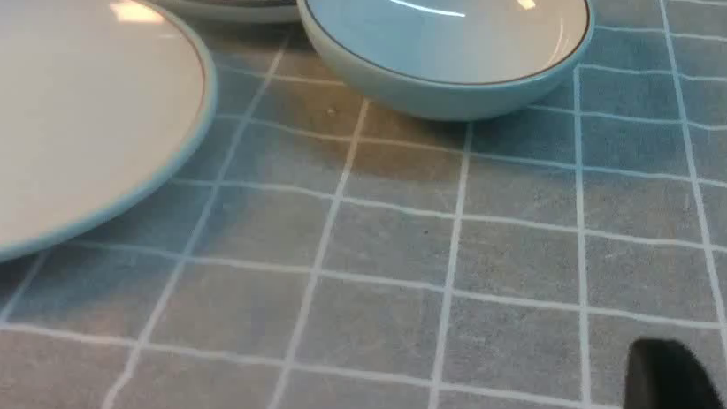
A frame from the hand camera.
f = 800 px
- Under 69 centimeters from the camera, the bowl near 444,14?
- Yes
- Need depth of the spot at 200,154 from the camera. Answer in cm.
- 34.1 centimeters
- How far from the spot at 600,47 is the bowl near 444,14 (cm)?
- 8.3 centimeters
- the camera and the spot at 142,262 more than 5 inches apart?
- Yes
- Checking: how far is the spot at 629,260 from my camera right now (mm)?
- 295 millimeters
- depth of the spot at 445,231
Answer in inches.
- 12.1 inches
